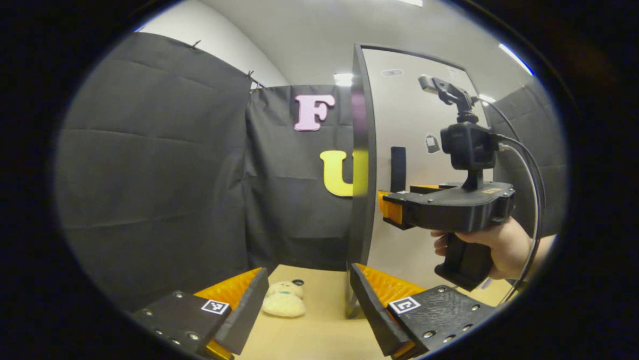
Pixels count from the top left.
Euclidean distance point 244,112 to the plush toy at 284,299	120.4 cm.
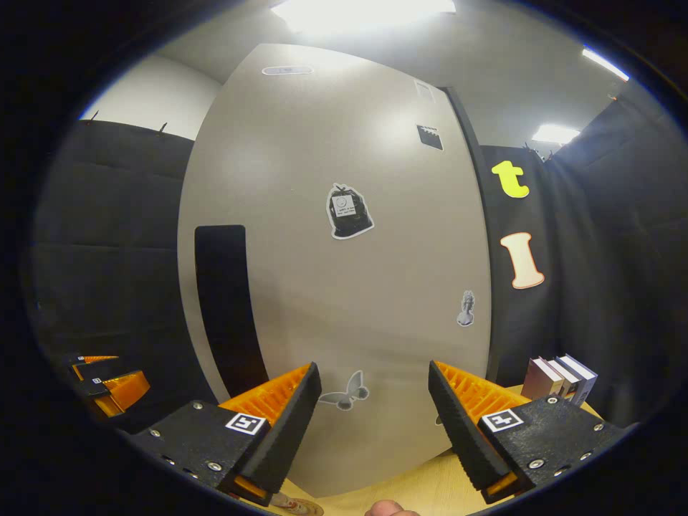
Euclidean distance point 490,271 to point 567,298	85.5 cm.
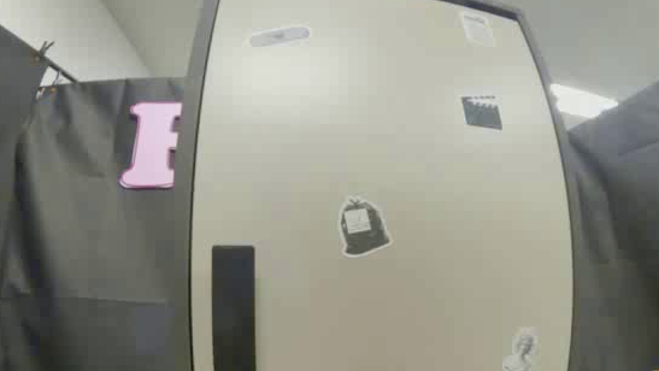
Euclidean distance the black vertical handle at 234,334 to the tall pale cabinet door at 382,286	12.6 cm.
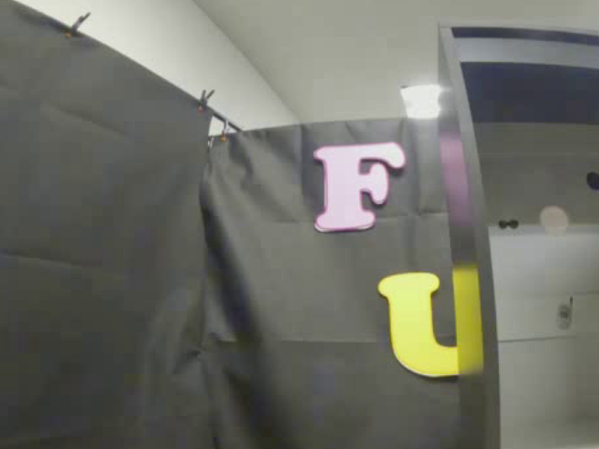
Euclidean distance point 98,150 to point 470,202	88.5 cm.
